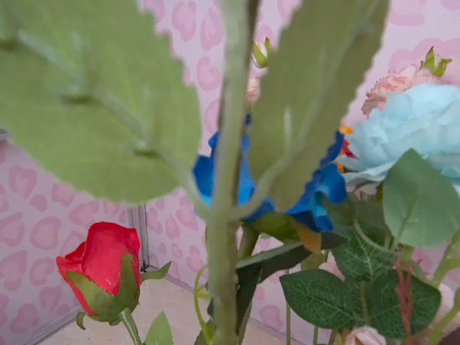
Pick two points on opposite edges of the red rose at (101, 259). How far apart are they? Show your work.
Physical size: about 4.0 cm
Edges: (94, 282), (113, 223)
Apparent size = sqrt((113 - 94)^2 + (282 - 223)^2) = 62 px
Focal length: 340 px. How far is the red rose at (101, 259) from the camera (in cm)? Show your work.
Depth = focal length * physical size / apparent size = 340 * 4.0 / 62 = 21.9 cm
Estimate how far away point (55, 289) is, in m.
0.783
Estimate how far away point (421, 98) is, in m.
0.139
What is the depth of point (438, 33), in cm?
44.1
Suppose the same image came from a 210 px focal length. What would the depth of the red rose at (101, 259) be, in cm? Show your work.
Depth = focal length * physical size / apparent size = 210 * 4.0 / 62 = 13.5 cm
